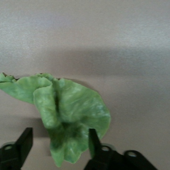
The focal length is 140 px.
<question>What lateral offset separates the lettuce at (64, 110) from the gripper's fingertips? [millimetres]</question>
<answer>About 5 mm right.</answer>
